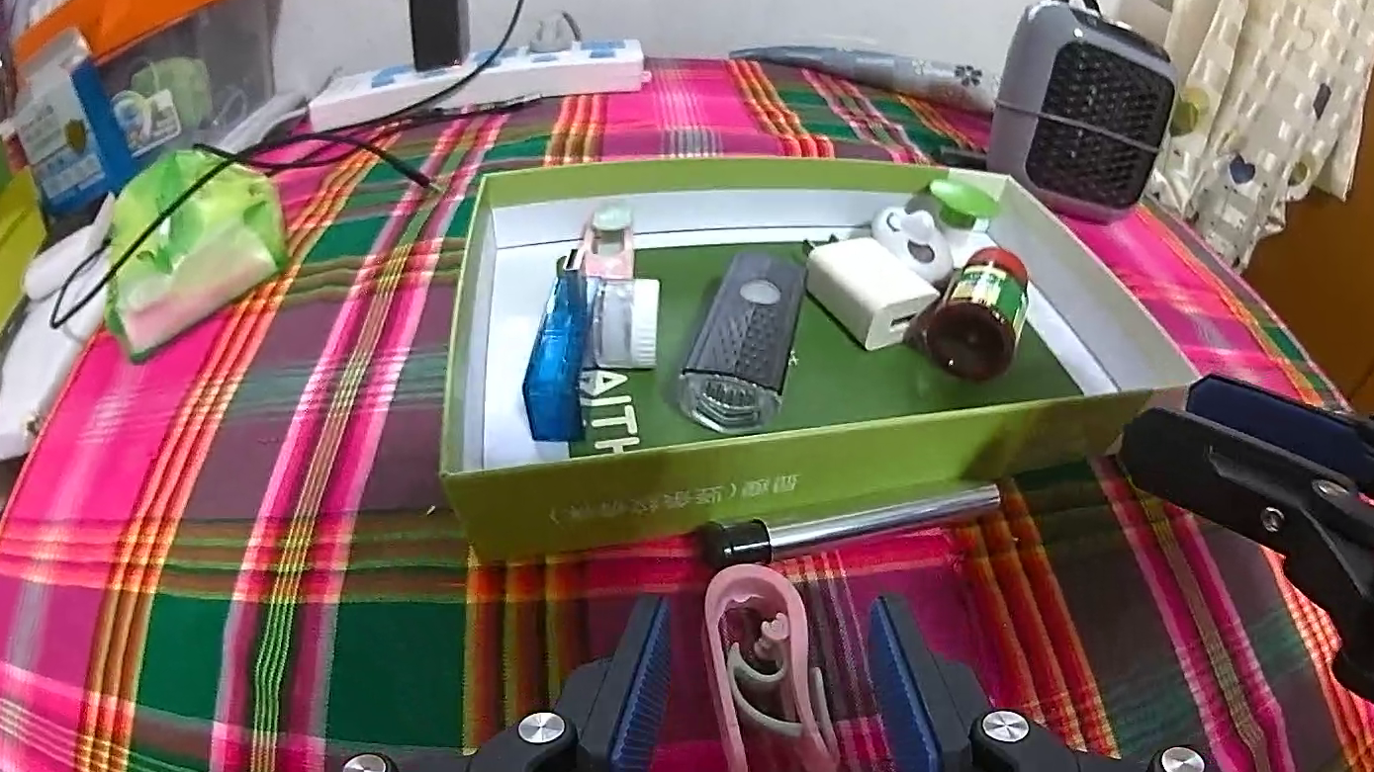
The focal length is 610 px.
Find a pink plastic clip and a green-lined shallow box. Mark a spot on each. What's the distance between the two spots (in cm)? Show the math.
Pink plastic clip: at (780, 671), depth ≈ 12.0 cm
Green-lined shallow box: at (869, 426), depth ≈ 13.6 cm
Difference in the image plane ≈ 5.5 cm
Depth difference = 13.6 − 12.0 = 1.6 cm
Total distance = √(difference in the image plane² + depth difference²) = √(5.5² + 1.6²) = 5.7 cm
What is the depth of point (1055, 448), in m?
0.176
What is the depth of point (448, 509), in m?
0.146
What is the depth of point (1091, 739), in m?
0.129
